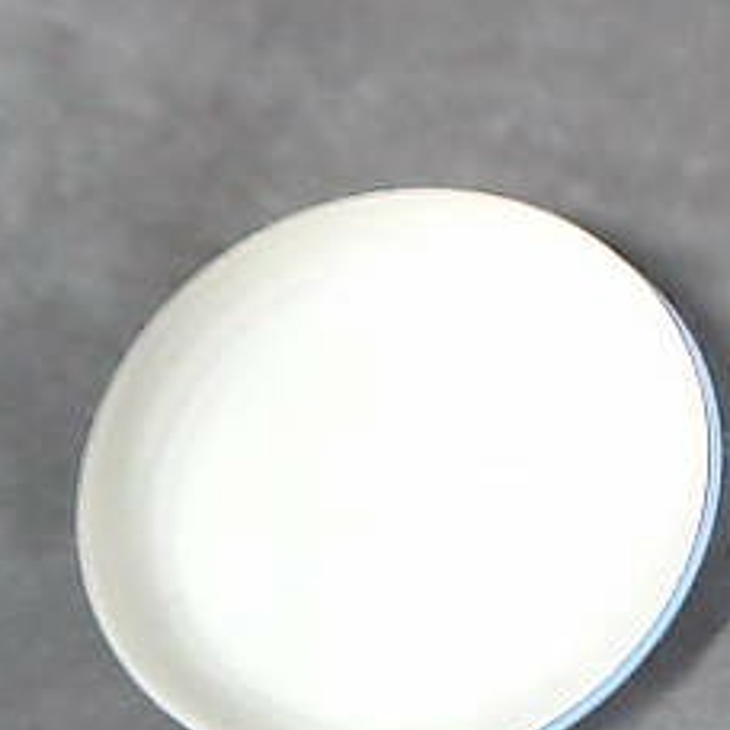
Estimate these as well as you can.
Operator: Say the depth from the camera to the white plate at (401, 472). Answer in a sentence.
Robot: From the viewpoint of this photo, the white plate at (401, 472) is 471 mm away.
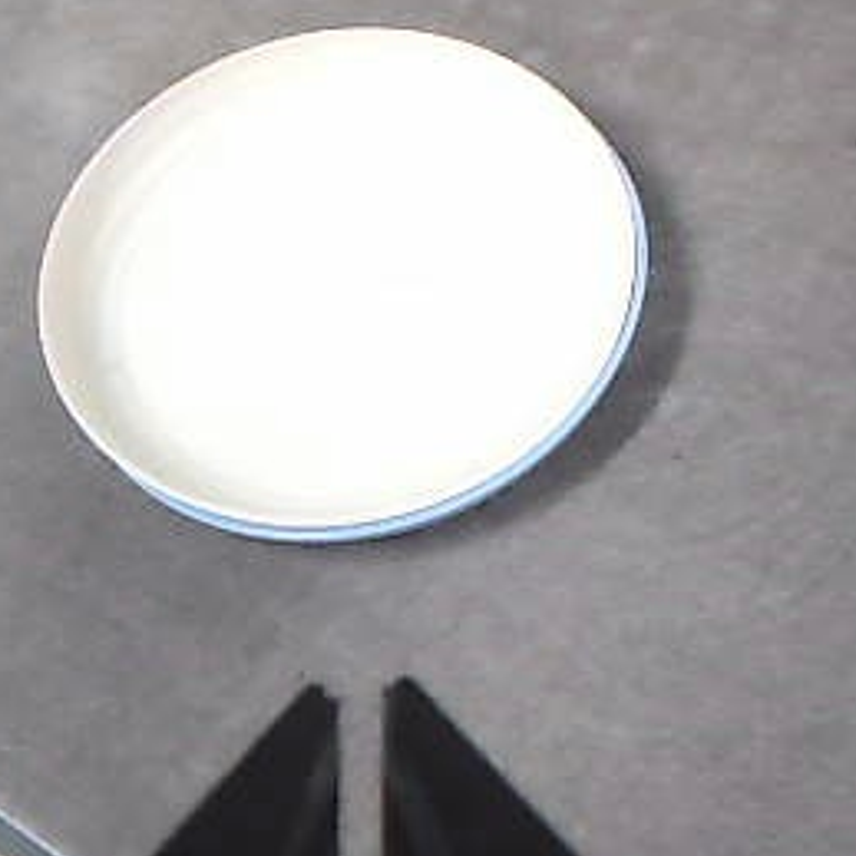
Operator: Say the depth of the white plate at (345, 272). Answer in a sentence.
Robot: From the viewpoint of this photo, the white plate at (345, 272) is 520 mm away.
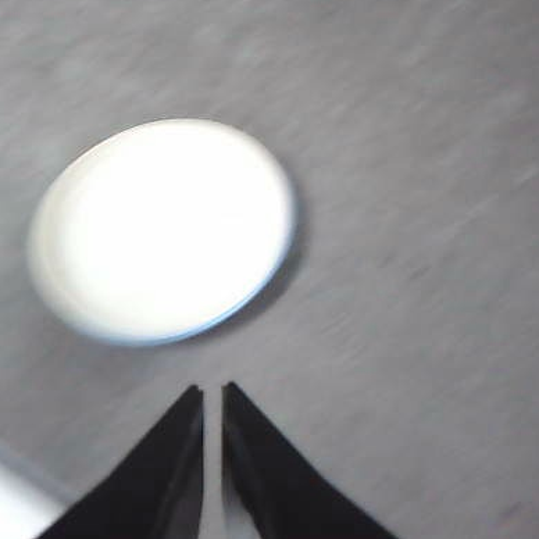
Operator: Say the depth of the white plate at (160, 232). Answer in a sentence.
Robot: From the viewpoint of this photo, the white plate at (160, 232) is 518 mm away.
